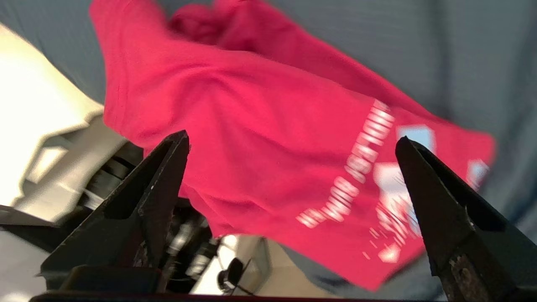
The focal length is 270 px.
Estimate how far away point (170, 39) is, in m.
0.181
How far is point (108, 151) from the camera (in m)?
0.588
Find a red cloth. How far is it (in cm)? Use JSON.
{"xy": [220, 72], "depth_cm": 17.8}
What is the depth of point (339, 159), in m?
0.194
